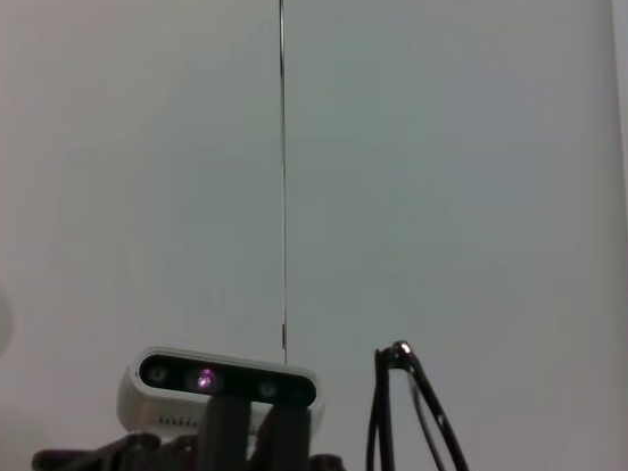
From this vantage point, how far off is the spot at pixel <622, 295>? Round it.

0.69 m from the camera.

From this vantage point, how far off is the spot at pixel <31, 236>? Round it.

0.61 m from the camera.

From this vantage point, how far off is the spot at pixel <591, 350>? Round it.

0.68 m from the camera.

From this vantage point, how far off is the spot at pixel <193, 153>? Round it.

0.63 m from the camera.

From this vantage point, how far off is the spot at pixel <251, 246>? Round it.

0.63 m from the camera.

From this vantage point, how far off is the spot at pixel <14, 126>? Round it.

0.61 m from the camera.

